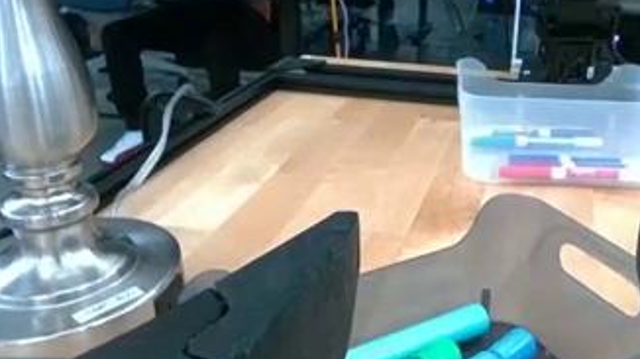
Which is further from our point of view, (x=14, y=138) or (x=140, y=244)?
(x=140, y=244)

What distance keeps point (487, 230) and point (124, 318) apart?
7.82 inches

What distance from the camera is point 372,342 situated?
1.137 ft

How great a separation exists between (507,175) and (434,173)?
0.069 metres

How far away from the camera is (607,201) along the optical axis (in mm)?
503

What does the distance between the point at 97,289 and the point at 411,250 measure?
201 mm

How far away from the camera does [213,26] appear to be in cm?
239.7

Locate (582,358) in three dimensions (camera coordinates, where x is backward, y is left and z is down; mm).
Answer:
(-323, -138, 95)

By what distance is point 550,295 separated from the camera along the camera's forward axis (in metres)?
0.341

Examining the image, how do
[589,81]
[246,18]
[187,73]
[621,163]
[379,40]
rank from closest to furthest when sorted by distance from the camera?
[621,163] → [589,81] → [246,18] → [187,73] → [379,40]

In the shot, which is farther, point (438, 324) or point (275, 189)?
point (275, 189)

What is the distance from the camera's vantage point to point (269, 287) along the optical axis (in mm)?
77

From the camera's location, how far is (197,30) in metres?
2.520

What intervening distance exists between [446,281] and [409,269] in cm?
2.8

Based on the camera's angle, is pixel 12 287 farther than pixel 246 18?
No

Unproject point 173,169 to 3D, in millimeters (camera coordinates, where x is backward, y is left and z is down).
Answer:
(-580, 122, -10)

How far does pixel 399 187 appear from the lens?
54.5 centimetres

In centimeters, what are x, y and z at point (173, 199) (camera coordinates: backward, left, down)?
(-53.2, 11.1, 1.4)

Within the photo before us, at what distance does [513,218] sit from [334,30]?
6.971 feet

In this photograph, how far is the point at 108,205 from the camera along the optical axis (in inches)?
20.46

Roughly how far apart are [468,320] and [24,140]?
24.1 centimetres

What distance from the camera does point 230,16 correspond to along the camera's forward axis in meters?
2.324

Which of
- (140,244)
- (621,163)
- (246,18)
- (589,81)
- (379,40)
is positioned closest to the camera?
(140,244)
